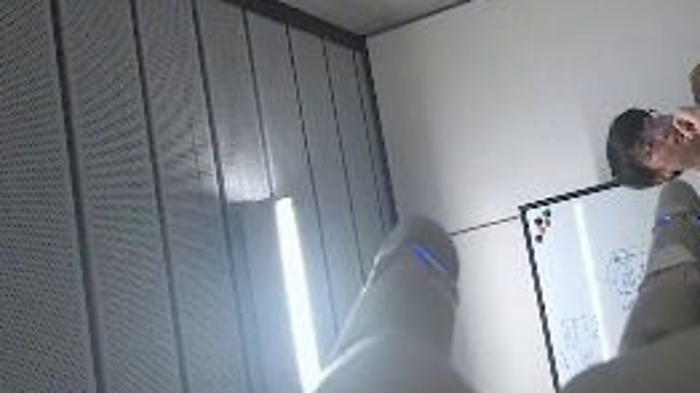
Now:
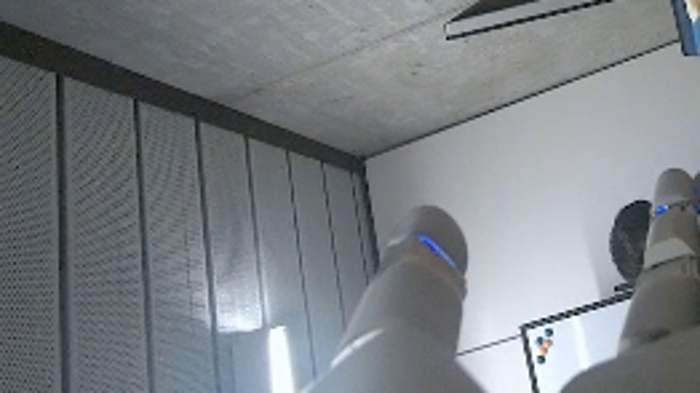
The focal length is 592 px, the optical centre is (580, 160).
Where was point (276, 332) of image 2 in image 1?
[283, 204]
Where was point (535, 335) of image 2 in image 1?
[534, 216]
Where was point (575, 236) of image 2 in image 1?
[575, 123]
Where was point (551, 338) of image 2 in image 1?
[550, 218]
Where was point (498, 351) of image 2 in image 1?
[496, 231]
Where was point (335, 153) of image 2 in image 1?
[335, 30]
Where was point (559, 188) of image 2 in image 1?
[562, 73]
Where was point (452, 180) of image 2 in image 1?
[455, 63]
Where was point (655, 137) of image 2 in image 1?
[662, 27]
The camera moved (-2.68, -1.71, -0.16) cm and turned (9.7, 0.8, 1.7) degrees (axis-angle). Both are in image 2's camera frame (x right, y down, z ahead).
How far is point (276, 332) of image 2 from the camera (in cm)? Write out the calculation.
Same point in image 1: (283, 204)
Lens distortion: small, but non-square pixels can throw off triangulation
Estimated depth ≈ 173.3 cm
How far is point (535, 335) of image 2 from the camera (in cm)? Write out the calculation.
Same point in image 1: (534, 216)
Lens distortion: small, but non-square pixels can throw off triangulation
Estimated depth ≈ 204.9 cm
